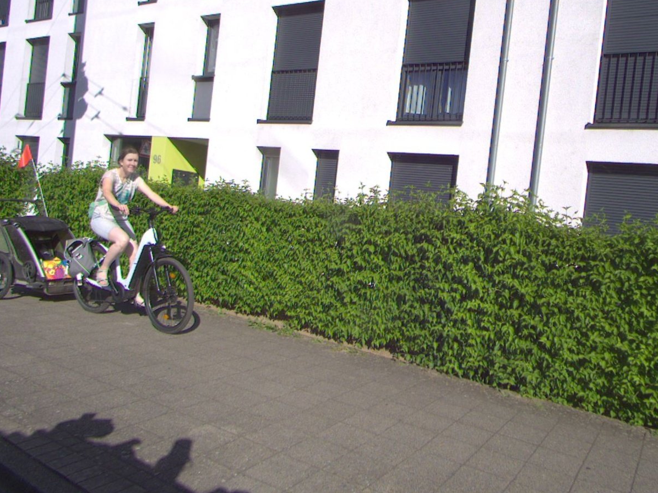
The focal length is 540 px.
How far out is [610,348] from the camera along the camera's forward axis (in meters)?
4.09

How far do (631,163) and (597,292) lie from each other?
3.88 metres

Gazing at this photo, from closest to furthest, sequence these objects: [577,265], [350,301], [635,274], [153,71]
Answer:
[635,274] → [577,265] → [350,301] → [153,71]

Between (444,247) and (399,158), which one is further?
(399,158)

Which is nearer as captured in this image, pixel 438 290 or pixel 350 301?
pixel 438 290

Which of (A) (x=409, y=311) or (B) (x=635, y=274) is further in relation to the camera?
(A) (x=409, y=311)

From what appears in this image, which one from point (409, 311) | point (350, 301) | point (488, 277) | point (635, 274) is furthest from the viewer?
point (350, 301)

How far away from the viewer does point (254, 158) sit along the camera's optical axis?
38.6ft

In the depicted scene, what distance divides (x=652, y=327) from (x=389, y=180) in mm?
6321

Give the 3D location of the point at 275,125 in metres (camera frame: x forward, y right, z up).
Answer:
(11.35, -1.06, 2.39)

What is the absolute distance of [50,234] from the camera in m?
7.29

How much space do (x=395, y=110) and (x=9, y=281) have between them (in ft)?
20.5

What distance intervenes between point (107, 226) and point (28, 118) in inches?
555

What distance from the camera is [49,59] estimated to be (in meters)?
16.9

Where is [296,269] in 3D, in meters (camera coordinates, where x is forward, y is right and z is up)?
(6.32, -0.35, -0.25)

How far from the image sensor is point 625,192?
24.1 feet

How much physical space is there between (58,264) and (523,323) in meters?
5.29

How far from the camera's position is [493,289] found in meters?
4.78

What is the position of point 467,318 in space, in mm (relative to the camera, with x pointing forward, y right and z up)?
(4798, 1259, -631)

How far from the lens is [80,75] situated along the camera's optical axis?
15.9 metres

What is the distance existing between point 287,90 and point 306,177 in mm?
1911

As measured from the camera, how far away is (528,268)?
4.45 meters

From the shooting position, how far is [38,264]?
6603mm
